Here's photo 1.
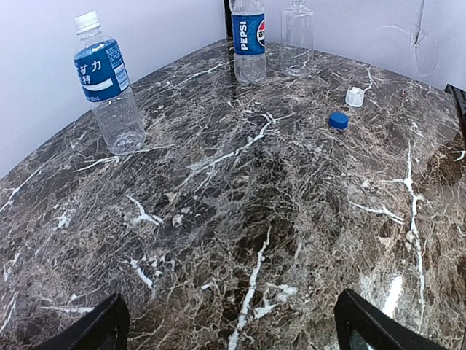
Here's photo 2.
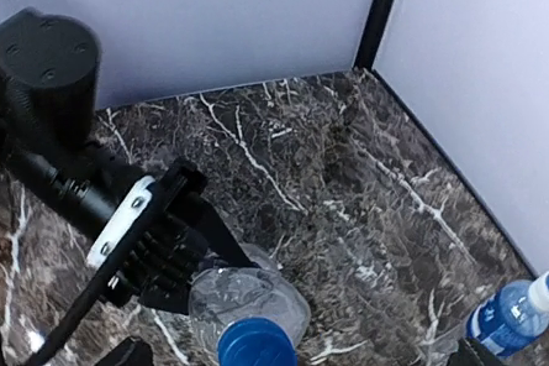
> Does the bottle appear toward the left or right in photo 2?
Right.
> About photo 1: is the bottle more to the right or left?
Left.
